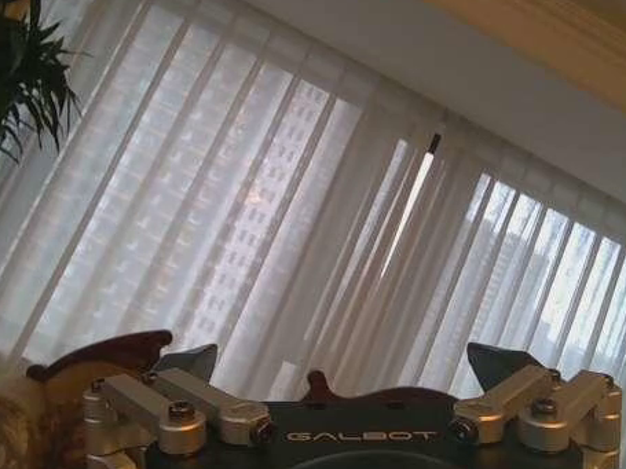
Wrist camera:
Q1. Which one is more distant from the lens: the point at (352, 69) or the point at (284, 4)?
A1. The point at (352, 69), by depth.

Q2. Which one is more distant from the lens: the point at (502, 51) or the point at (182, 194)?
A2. The point at (182, 194), by depth.

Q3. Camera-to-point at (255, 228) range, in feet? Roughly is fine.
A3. 8 feet, roughly.

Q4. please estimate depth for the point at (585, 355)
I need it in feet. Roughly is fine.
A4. The camera is 9 feet from the point at (585, 355).

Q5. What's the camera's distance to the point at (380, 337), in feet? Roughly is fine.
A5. Around 9 feet.

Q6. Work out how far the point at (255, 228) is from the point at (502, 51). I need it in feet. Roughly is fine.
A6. 4 feet

